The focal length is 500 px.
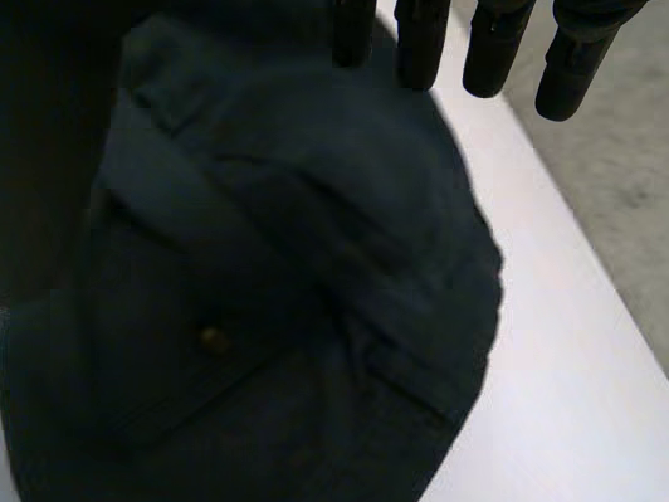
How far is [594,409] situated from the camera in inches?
17.92

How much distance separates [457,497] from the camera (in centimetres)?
30.6

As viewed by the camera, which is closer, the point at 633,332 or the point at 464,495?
the point at 464,495

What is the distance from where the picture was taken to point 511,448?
35.6 cm

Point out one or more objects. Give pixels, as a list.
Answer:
- small brass button (216,337)

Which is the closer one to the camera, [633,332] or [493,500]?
[493,500]

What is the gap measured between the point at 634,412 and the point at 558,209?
25.3 cm

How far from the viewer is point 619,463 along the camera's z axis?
44.0 cm

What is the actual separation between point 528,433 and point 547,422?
0.033 meters

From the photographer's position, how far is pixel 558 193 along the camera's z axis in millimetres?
653

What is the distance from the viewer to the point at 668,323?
1.944ft

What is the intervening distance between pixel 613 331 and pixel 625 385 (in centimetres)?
6.7

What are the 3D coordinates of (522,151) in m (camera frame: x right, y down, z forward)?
(0.242, -0.128, 0.643)

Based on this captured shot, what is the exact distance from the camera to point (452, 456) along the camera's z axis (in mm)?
320

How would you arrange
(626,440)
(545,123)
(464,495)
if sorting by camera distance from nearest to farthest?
(464,495), (626,440), (545,123)

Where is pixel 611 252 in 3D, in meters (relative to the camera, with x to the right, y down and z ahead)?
(0.349, 0.002, 0.624)

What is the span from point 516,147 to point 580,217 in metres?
0.123

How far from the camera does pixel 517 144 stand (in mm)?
643
